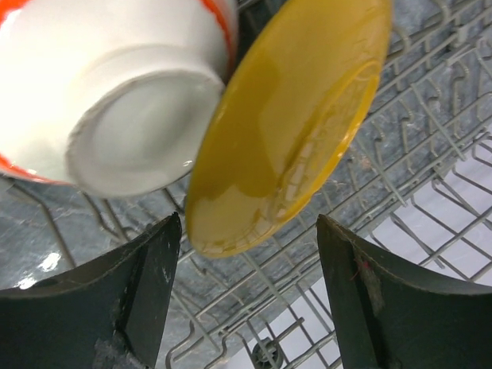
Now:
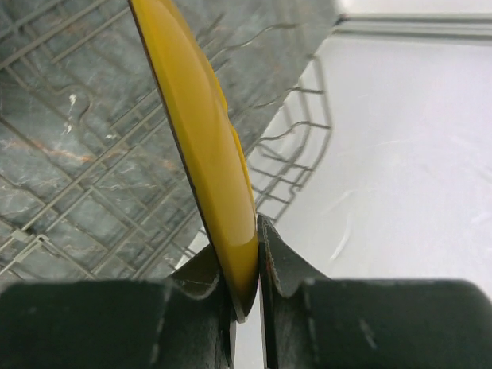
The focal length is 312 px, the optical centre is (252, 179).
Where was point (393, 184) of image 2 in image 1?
out of view
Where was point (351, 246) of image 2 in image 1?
out of view
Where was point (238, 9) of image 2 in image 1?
out of view
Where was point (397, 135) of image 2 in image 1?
out of view
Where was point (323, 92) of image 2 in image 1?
out of view
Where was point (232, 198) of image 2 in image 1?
moved
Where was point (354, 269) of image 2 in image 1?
out of view
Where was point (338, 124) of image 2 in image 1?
out of view
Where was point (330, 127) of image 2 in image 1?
out of view
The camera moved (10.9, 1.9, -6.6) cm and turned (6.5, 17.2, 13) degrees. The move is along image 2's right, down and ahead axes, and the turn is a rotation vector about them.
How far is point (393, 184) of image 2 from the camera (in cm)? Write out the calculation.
Match in image 1: out of view, so can't triangulate
Depth ≈ 40.0 cm
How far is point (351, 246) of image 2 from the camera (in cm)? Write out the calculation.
Match in image 1: out of view, so can't triangulate
Depth ≈ 38.7 cm
